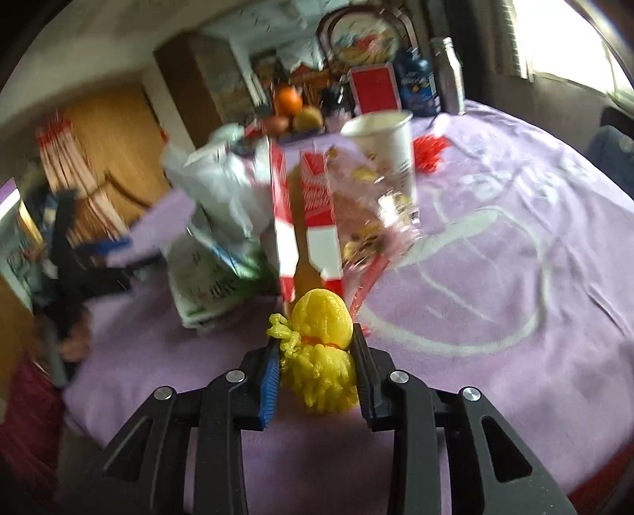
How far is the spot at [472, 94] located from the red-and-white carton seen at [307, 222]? The distance from the spot at [472, 94] to the red-and-white carton seen at [307, 222] is 1.93 m.
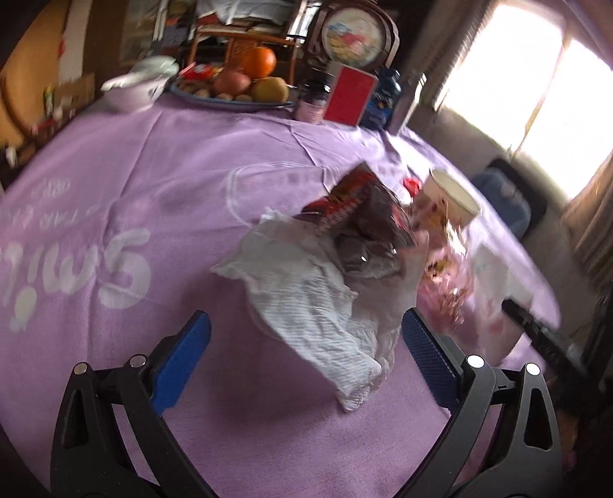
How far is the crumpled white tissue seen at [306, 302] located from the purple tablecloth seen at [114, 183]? The distance from the crumpled white tissue seen at [306, 302] to the purple tablecloth seen at [114, 183] is 0.24 m.
